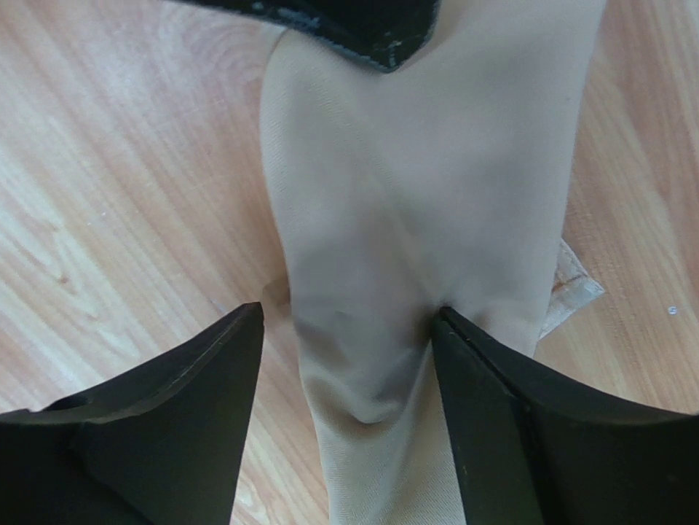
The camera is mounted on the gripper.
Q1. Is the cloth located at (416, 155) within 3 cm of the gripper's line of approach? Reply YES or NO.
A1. NO.

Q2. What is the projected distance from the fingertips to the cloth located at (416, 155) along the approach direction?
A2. 0.024 m.

